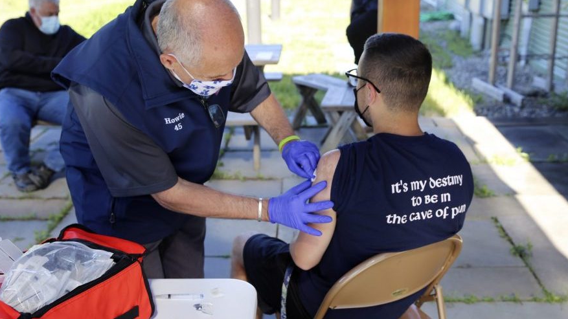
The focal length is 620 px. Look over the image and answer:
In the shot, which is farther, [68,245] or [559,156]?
[559,156]

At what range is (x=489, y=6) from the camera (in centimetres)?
872

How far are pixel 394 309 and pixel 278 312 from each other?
1.55 ft

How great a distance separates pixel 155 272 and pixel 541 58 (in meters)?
5.59

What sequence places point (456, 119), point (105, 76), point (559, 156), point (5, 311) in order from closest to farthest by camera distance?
point (5, 311) < point (105, 76) < point (559, 156) < point (456, 119)

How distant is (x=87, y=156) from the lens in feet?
6.51

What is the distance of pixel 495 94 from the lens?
6523 millimetres

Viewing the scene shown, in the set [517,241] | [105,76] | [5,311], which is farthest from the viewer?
[517,241]

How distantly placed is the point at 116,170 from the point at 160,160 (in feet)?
0.46

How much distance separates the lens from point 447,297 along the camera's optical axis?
10.0 ft

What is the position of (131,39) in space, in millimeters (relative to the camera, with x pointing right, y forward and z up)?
(-449, 1825, 355)

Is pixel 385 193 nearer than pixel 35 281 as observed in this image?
No

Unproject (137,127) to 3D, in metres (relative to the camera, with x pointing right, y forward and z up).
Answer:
(-0.42, 1.78, 0.09)

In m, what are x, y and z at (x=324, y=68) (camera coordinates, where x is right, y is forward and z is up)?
(0.53, 8.02, 1.19)

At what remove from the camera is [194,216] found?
2333mm

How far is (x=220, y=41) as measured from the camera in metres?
1.70

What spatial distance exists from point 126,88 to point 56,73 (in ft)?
0.80

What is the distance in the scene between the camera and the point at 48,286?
1382 millimetres

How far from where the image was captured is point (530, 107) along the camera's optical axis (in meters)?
6.19

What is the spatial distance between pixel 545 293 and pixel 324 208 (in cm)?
181

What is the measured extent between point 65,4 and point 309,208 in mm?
11173

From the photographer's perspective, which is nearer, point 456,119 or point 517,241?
point 517,241

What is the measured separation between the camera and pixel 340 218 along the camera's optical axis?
1845 millimetres
